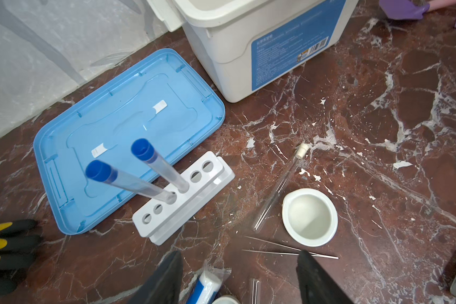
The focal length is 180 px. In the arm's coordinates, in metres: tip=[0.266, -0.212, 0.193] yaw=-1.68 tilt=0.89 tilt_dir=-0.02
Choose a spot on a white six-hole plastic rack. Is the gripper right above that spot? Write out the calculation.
White six-hole plastic rack: pixel (184, 205)
Going straight down, the gripper lands at: (252, 250)
Error right in the image ≈ -0.093 m
Error up in the image ≈ 0.055 m
Image right, in the arm's axes = (cos(yaw), sin(yaw)) = (cos(-1.68), sin(-1.68)) = (-0.109, -0.994)
Image up, in the arm's axes = (-sin(yaw), cos(yaw)) = (0.994, -0.109)
Move = error right * image right + error up * image up = -0.093 * (-0.109, -0.994) + 0.055 * (0.994, -0.109) = (0.065, 0.086) m
Goal = tip + move = (0.266, -0.212) + (0.065, 0.086) = (0.331, -0.126) m
Distance to move = sqrt(0.065^2 + 0.086^2) = 0.108 m
Lined up (within 0.02 m)? 0.108 >= 0.02, so no
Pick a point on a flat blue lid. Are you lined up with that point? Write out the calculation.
Flat blue lid: pixel (124, 124)
Going straight down, the gripper lands at: (252, 250)
Error right in the image ≈ -0.251 m
Error up in the image ≈ 0.216 m
Image right, in the arm's axes = (cos(yaw), sin(yaw)) = (cos(-1.68), sin(-1.68)) = (-0.109, -0.994)
Image up, in the arm's axes = (-sin(yaw), cos(yaw)) = (0.994, -0.109)
Move = error right * image right + error up * image up = -0.251 * (-0.109, -0.994) + 0.216 * (0.994, -0.109) = (0.242, 0.226) m
Goal = tip + move = (0.266, -0.212) + (0.242, 0.226) = (0.508, 0.014) m
Distance to move = sqrt(0.242^2 + 0.226^2) = 0.331 m
Lined up (within 0.02 m)? 0.331 >= 0.02, so no
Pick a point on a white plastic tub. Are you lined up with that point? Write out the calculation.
White plastic tub: pixel (228, 69)
Going straight down, the gripper lands at: (252, 250)
Error right in the image ≈ -0.025 m
Error up in the image ≈ 0.233 m
Image right, in the arm's axes = (cos(yaw), sin(yaw)) = (cos(-1.68), sin(-1.68)) = (-0.109, -0.994)
Image up, in the arm's axes = (-sin(yaw), cos(yaw)) = (0.994, -0.109)
Move = error right * image right + error up * image up = -0.025 * (-0.109, -0.994) + 0.233 * (0.994, -0.109) = (0.234, -0.001) m
Goal = tip + move = (0.266, -0.212) + (0.234, -0.001) = (0.500, -0.213) m
Distance to move = sqrt(0.234^2 + (-0.001)^2) = 0.234 m
Lined up (within 0.02 m)? 0.234 >= 0.02, so no
